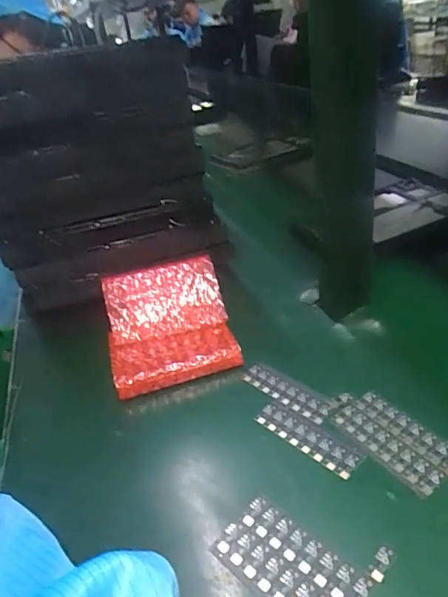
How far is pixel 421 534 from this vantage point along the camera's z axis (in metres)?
0.30

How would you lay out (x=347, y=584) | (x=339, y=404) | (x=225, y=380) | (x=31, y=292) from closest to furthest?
1. (x=347, y=584)
2. (x=339, y=404)
3. (x=225, y=380)
4. (x=31, y=292)

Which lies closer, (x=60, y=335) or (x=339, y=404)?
(x=339, y=404)

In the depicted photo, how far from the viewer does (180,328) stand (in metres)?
0.49

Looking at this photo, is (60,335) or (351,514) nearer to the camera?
(351,514)

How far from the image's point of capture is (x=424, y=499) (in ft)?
1.05

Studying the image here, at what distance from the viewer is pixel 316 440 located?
37.2 centimetres

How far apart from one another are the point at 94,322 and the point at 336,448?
0.30 meters

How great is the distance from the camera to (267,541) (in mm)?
307

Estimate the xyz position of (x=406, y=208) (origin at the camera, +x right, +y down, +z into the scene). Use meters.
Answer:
(0.274, -0.135, 0.689)

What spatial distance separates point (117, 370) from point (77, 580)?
23.3 cm

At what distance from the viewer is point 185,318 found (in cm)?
49.1

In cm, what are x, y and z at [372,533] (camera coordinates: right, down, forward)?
(9.8, 15.5, 30.3)

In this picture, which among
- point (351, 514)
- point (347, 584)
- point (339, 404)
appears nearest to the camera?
point (347, 584)

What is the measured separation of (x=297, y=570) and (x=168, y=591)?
0.09 meters

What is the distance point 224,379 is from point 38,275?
0.780 feet

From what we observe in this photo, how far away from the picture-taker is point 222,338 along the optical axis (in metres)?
0.47

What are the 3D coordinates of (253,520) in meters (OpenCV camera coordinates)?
(0.021, 0.156, 0.323)

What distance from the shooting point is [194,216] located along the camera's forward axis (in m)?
0.55

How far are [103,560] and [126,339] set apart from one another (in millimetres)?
260

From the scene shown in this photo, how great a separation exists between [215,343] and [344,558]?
231 millimetres

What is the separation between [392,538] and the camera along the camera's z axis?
0.30m

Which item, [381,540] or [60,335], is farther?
[60,335]
